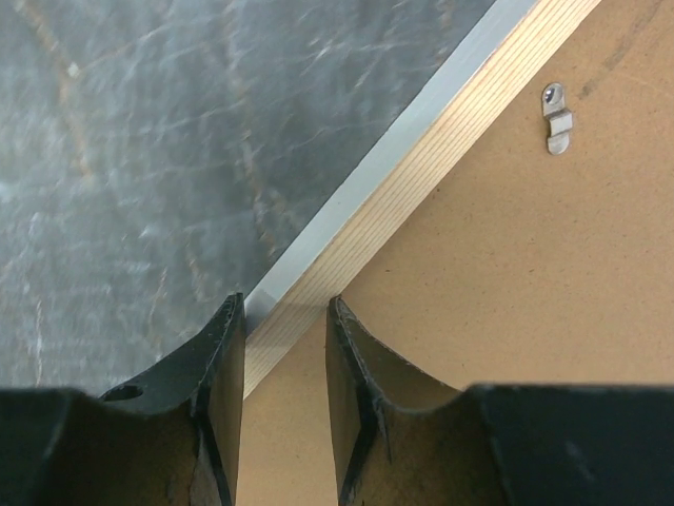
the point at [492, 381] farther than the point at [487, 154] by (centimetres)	4.8
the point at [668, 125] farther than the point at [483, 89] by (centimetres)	3.0
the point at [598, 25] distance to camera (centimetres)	14.3
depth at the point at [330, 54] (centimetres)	13.4
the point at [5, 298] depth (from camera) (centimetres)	13.6
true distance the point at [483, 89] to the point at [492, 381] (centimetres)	12.2
